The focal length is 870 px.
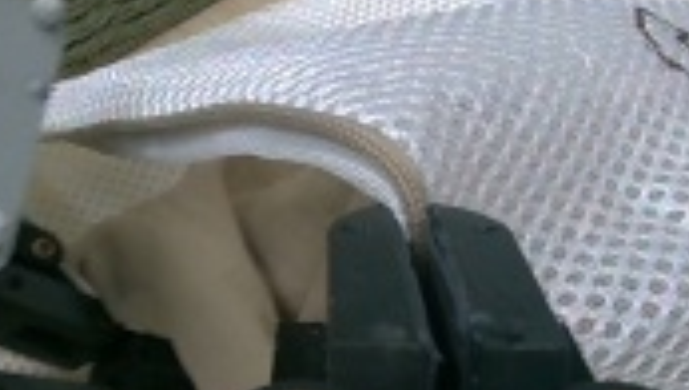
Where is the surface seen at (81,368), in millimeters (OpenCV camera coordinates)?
(-61, 40, 200)

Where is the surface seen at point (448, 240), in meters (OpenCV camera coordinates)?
(0.012, 0.005, 0.099)

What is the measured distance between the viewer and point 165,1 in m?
0.328

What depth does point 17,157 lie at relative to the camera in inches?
5.21

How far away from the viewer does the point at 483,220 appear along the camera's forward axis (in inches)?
4.29

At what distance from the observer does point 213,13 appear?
1.126 feet

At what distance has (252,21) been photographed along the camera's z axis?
0.335 m

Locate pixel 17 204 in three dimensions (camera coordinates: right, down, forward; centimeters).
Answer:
(-4.8, 0.2, 12.8)

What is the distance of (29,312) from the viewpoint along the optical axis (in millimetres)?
180

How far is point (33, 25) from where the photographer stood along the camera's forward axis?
147mm

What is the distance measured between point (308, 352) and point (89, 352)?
0.379 ft

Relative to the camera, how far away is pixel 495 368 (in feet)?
0.253

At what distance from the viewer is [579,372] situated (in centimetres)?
8.0
